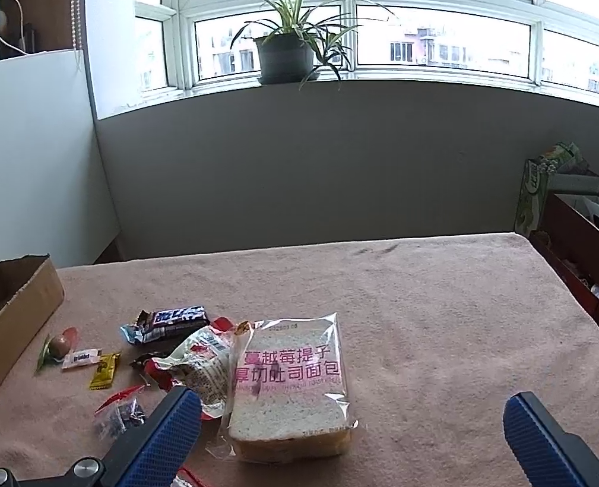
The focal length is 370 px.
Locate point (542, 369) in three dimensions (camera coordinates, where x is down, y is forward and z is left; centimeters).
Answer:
(10.2, 24.2, -20.2)

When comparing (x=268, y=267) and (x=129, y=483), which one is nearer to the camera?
(x=129, y=483)

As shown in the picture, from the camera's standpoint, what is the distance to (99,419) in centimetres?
23.9

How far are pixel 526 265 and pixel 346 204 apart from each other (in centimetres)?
55.3

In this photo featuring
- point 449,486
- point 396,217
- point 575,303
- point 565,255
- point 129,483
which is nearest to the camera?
point 129,483

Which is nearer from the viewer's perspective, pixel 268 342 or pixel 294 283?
pixel 268 342

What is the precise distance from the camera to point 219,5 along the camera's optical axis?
1.274m

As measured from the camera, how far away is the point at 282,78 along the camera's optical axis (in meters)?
0.781

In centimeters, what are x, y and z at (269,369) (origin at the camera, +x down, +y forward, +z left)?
(8.7, 24.5, 2.2)

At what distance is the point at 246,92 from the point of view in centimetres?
78.2

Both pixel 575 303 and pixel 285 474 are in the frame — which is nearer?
pixel 285 474

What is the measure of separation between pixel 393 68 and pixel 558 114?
80.5 centimetres

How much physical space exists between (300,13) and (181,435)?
2.812 feet

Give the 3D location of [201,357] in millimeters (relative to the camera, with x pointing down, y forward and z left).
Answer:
(87, 272, 79)

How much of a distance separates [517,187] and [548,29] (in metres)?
1.103

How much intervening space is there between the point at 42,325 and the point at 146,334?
0.193m

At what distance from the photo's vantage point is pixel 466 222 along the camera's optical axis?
907 mm

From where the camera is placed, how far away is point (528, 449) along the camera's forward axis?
7.3 cm

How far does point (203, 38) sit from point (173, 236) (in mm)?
985

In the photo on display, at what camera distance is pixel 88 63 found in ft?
2.400

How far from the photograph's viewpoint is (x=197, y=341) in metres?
0.291

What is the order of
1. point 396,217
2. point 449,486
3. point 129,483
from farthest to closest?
point 396,217
point 449,486
point 129,483

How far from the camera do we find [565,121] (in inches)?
29.55
